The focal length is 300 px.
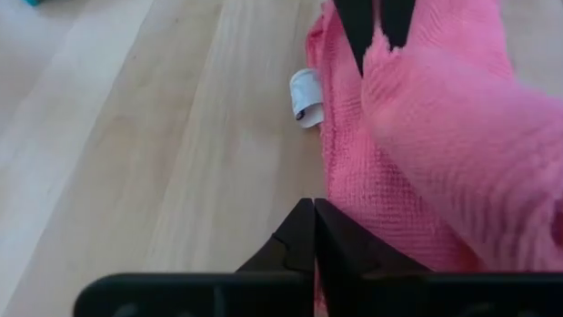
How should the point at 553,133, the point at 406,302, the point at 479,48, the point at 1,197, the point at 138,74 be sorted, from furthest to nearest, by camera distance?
the point at 138,74 > the point at 1,197 > the point at 479,48 > the point at 553,133 > the point at 406,302

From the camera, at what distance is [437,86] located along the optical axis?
0.079 meters

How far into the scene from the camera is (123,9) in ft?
0.621

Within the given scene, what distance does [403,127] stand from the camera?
0.081 m

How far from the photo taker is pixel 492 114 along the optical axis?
0.234ft

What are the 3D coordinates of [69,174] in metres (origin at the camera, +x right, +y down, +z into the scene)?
(-0.096, 0.007, 0.134)

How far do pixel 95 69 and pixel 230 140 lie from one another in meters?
0.096

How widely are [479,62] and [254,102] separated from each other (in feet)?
0.310

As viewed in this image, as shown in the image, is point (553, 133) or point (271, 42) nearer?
point (553, 133)

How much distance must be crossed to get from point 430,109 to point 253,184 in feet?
0.238

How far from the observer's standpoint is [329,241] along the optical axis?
7.7cm

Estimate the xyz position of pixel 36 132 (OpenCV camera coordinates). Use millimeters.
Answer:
(-122, -13, 148)

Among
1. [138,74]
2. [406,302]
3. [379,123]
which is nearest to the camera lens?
[406,302]

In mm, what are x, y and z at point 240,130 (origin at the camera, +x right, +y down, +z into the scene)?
(-19, -13, 136)

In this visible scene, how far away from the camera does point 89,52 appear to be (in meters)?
0.173

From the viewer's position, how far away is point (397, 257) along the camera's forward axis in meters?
0.063

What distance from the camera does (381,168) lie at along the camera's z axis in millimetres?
97

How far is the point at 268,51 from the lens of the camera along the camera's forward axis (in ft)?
0.521

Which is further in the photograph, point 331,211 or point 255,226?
point 255,226

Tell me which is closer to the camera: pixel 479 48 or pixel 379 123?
pixel 379 123

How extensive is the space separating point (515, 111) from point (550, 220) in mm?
26

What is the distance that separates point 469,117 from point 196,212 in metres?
0.099

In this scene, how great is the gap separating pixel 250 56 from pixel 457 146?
0.384 feet
